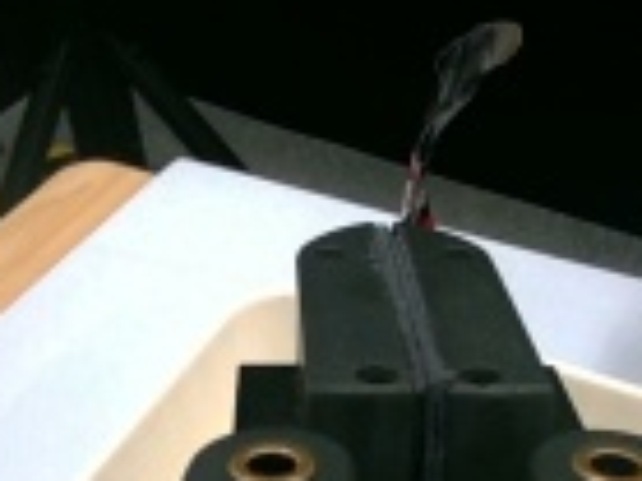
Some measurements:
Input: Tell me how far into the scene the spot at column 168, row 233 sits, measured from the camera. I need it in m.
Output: Around 0.534m.
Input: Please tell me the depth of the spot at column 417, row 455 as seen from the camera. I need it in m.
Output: Around 0.088m.
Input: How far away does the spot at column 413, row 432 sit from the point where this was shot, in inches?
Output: Around 3.4in.
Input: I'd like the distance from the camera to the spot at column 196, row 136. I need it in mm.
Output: Around 1406mm.
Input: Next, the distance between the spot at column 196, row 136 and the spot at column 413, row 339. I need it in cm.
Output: Around 133.0cm.
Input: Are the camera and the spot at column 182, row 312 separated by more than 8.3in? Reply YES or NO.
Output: YES.
